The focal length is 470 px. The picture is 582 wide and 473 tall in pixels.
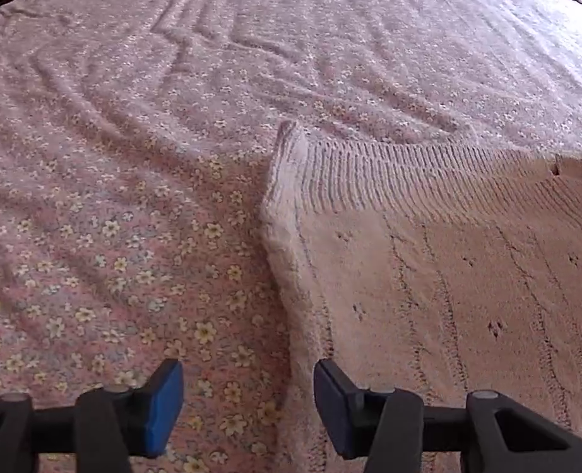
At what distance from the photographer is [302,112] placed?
402 millimetres

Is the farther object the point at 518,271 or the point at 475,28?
the point at 475,28

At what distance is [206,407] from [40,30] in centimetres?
66.7

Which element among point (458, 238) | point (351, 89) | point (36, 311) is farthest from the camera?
point (351, 89)

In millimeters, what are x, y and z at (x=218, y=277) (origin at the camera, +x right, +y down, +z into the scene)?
(-40, 23, 259)

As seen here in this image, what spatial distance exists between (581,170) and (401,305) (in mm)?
229

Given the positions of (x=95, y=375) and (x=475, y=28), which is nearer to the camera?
(x=95, y=375)

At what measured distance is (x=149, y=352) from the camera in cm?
22.4

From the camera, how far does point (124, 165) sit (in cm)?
34.1

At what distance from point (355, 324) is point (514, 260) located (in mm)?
117

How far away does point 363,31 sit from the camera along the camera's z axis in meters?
0.575

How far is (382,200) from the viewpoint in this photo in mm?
293

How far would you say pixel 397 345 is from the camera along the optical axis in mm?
213

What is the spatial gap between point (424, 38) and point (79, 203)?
0.486 m

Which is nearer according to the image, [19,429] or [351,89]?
[19,429]

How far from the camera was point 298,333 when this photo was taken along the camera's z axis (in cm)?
20.4

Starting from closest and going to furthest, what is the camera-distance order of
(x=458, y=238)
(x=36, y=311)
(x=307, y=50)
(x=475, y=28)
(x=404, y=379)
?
(x=404, y=379) < (x=36, y=311) < (x=458, y=238) < (x=307, y=50) < (x=475, y=28)

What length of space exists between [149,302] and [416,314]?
14.1cm

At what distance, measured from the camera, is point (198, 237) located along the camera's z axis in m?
0.279

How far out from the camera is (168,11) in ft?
2.077

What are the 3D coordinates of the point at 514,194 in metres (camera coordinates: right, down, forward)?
(0.163, -0.032, 0.313)

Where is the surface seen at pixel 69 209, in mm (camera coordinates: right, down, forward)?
(-148, -19, 290)

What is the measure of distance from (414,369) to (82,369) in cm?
16.2
